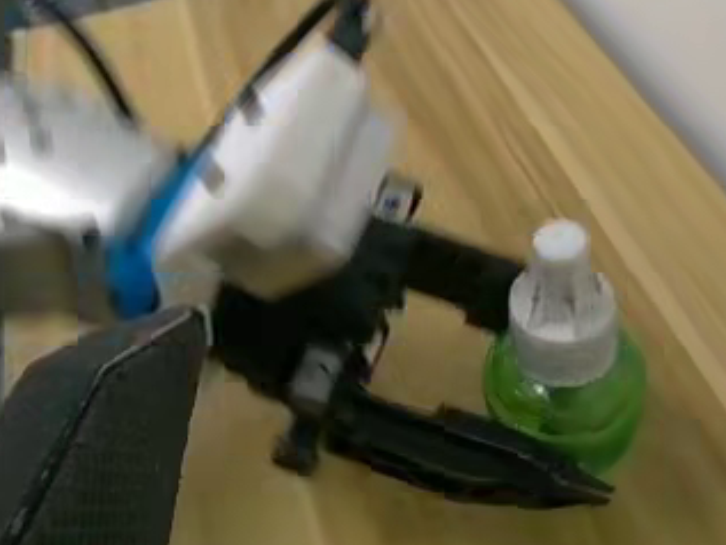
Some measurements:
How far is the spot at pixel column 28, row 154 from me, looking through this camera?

About 25.6 centimeters.

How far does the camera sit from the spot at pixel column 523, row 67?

About 45.0 centimeters.

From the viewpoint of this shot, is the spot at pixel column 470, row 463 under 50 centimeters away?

Yes.

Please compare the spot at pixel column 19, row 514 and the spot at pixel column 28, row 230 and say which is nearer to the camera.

The spot at pixel column 19, row 514.

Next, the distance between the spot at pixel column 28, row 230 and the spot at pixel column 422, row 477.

About 12.8 centimeters.

